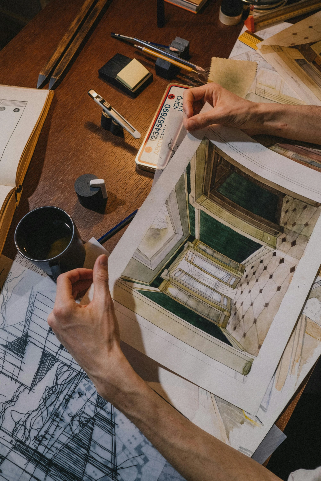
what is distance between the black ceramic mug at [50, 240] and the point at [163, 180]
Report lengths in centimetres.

about 18.4 centimetres

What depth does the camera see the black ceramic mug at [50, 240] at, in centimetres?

about 46.0 centimetres

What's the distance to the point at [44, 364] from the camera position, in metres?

about 0.469 metres

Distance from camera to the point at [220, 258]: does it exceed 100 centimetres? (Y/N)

N

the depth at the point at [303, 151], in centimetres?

about 54.3 centimetres

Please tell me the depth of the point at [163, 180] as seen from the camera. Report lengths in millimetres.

about 518 millimetres

